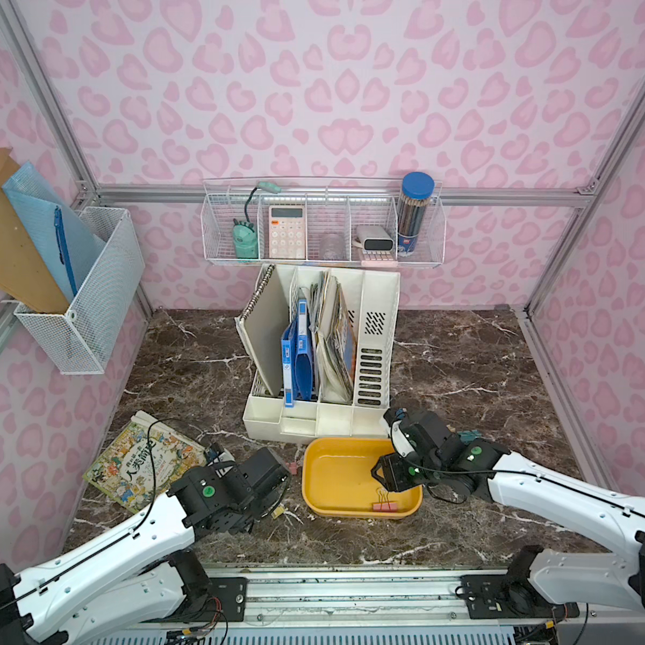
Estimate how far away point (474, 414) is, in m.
1.002
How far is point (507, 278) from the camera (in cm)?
118.9
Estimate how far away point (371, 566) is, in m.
0.797
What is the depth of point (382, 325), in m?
1.072
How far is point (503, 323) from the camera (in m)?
1.198
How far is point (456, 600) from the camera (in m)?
0.754
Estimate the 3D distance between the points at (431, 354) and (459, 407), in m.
0.175
